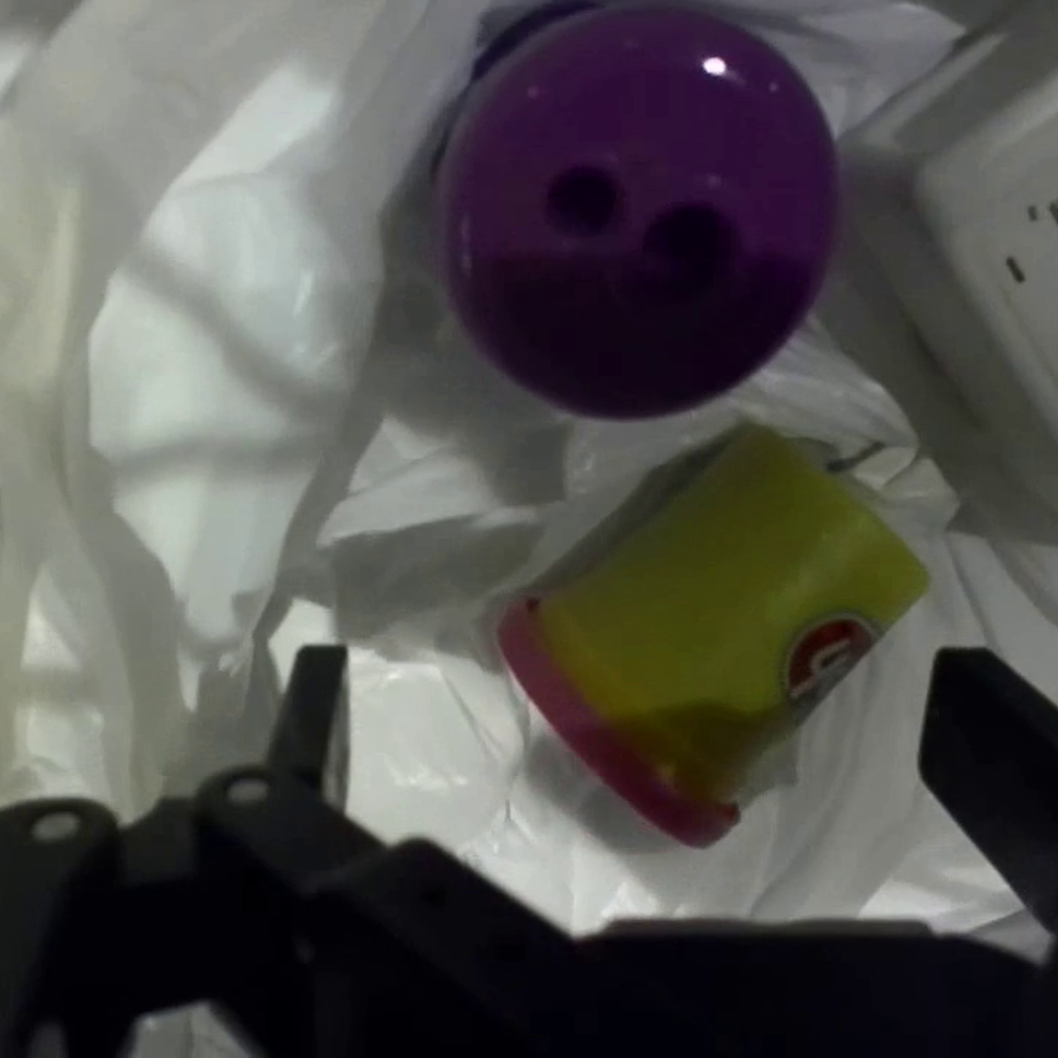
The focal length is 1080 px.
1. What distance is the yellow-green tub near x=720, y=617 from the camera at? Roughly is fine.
160 millimetres
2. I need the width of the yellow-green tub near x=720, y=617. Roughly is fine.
39 millimetres
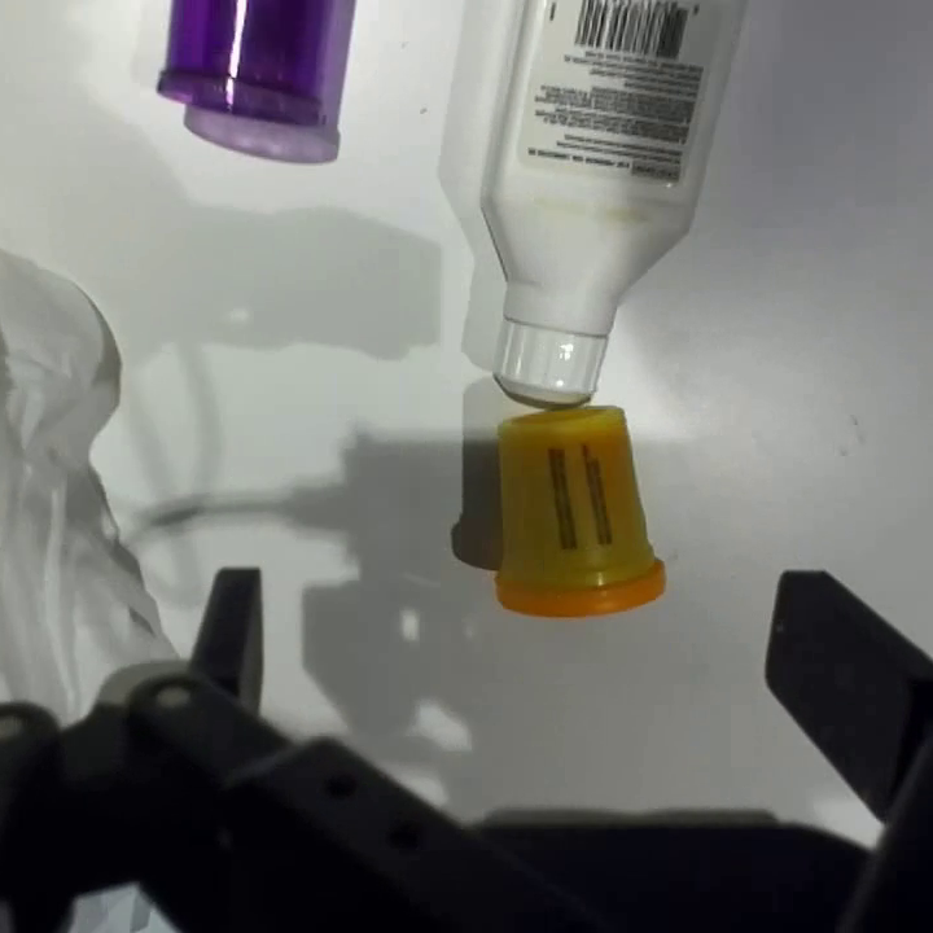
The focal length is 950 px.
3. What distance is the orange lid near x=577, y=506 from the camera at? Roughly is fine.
277 millimetres
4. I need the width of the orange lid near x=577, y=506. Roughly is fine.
42 millimetres
